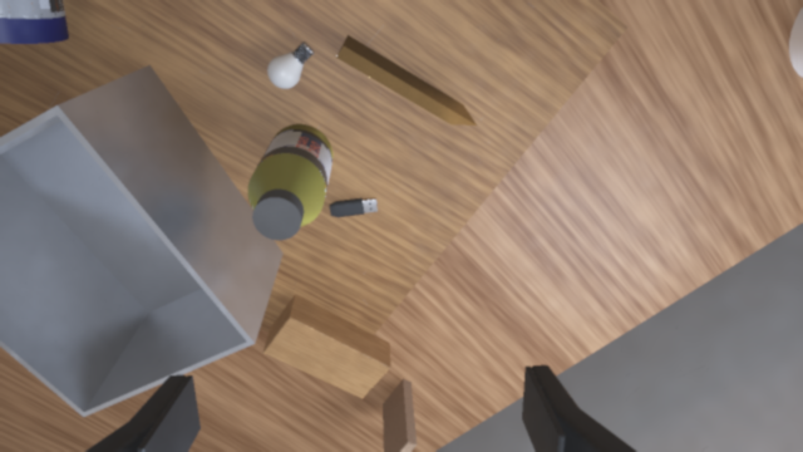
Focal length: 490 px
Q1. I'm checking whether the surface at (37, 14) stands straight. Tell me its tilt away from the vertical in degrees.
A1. approximately 29°

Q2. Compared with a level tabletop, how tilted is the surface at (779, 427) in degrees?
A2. approximately 90°

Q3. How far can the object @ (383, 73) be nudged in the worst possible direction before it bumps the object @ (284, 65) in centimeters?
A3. approximately 1.7 centimetres

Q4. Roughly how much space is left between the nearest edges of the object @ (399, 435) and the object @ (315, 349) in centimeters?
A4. approximately 4.1 centimetres

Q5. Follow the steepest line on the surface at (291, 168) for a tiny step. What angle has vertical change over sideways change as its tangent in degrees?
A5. approximately 62°

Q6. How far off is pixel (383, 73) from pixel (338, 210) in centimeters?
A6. approximately 13.5 centimetres

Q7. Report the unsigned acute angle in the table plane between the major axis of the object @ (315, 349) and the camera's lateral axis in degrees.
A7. approximately 36°

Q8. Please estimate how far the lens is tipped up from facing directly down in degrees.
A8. approximately 28°

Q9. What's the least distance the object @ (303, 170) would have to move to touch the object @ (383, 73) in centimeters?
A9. approximately 5.8 centimetres

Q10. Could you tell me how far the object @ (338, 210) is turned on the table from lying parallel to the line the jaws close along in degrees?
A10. approximately 6°

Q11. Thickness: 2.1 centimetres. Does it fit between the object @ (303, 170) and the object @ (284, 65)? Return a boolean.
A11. true

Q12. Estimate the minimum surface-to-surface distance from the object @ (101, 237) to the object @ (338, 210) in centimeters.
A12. approximately 6.0 centimetres

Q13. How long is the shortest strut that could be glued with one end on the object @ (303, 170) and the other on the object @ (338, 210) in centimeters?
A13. approximately 2.3 centimetres

